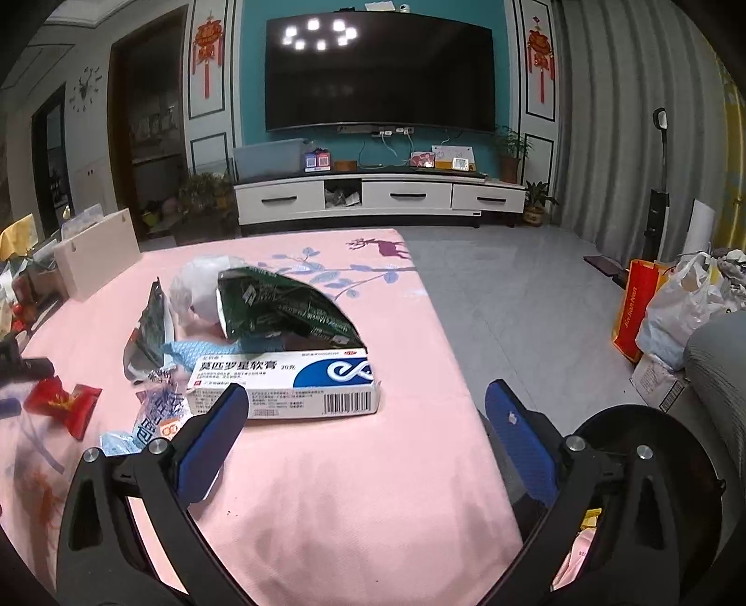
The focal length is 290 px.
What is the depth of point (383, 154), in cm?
185.4
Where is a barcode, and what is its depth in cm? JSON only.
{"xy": [358, 400], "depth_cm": 18.6}
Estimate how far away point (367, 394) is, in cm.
18.7
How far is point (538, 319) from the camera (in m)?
0.974
